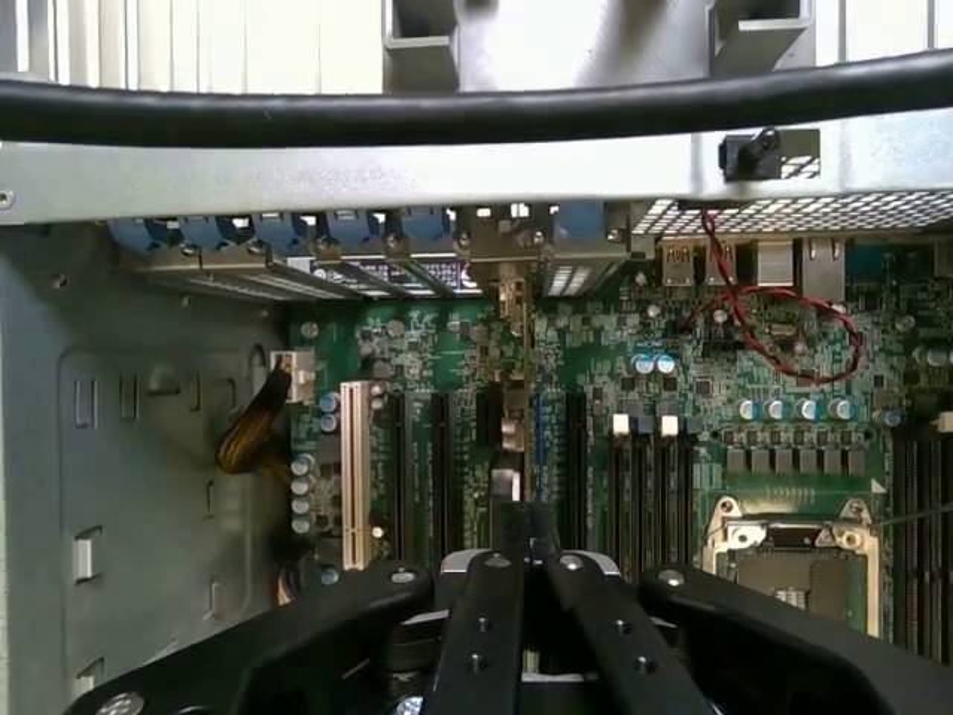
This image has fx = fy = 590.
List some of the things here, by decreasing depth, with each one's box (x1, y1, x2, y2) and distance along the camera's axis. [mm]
- green motherboard: [290, 270, 953, 651], 261 mm
- black yellow cable bundle: [216, 363, 292, 481], 216 mm

